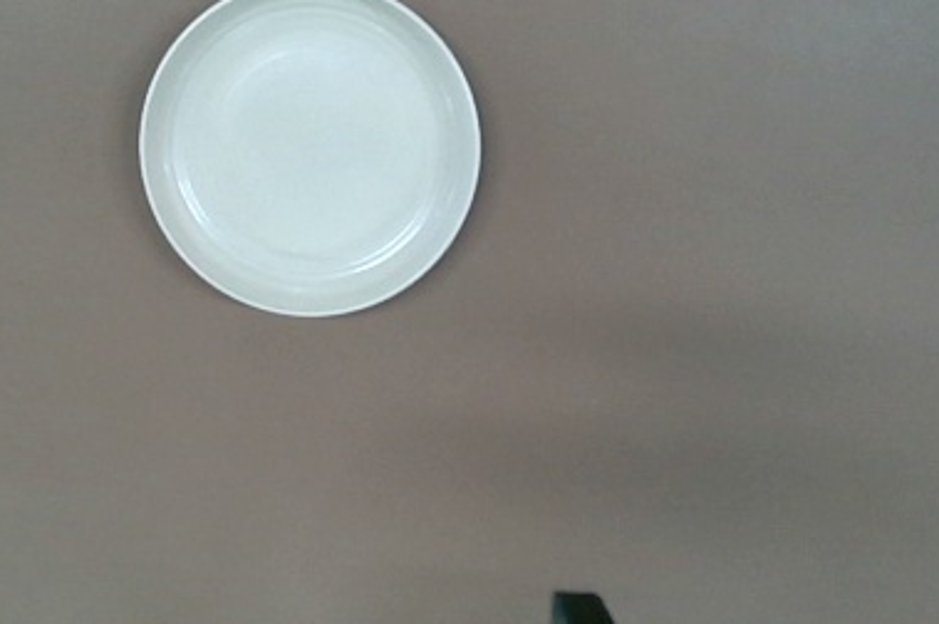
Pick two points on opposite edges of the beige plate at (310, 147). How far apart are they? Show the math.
True span ≈ 20.0 cm
Opposite edges: (139, 148), (481, 148)
Apparent span = 481 - 139 = 342 px
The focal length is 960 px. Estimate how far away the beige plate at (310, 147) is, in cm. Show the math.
Depth = focal length · true span / apparent span = 960 · 20.0 / 342 = 56.1 cm
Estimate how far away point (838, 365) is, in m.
0.612
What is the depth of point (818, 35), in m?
0.564
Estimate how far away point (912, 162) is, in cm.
58.1
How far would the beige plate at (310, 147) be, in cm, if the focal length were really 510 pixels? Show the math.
Depth = focal length · true span / apparent span = 510 · 20.0 / 342 = 29.8 cm
